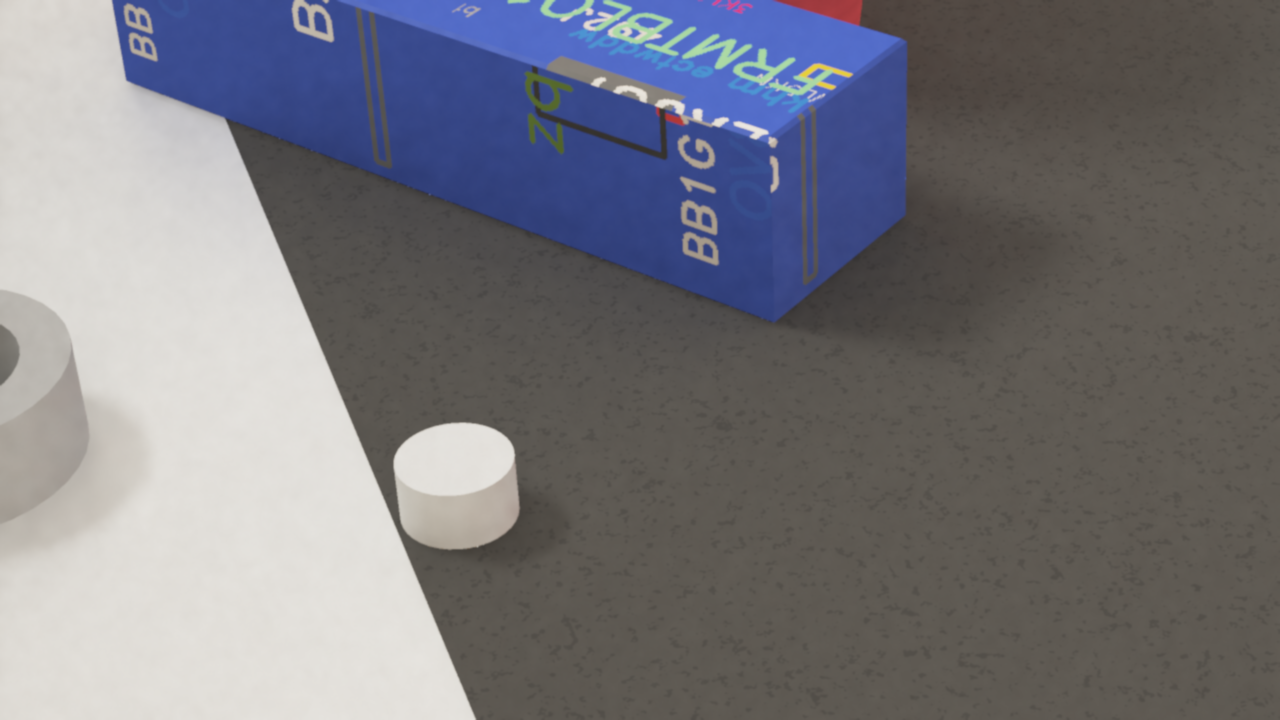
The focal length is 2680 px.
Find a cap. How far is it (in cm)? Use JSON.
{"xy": [457, 486], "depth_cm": 43.8}
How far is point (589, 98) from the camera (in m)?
0.493
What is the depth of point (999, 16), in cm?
58.7
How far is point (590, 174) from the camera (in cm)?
50.3
